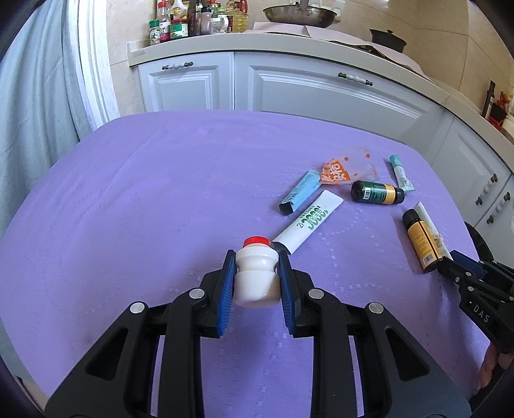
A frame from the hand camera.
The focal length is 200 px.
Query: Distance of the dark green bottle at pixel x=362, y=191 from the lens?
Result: ~185 mm
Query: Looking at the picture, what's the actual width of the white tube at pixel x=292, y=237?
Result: ~18 mm
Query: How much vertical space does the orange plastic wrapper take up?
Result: ~39 mm
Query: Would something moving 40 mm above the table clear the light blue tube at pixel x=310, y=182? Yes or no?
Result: yes
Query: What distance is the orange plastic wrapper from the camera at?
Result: ~192 mm
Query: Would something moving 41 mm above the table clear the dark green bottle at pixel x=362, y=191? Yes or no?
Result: yes
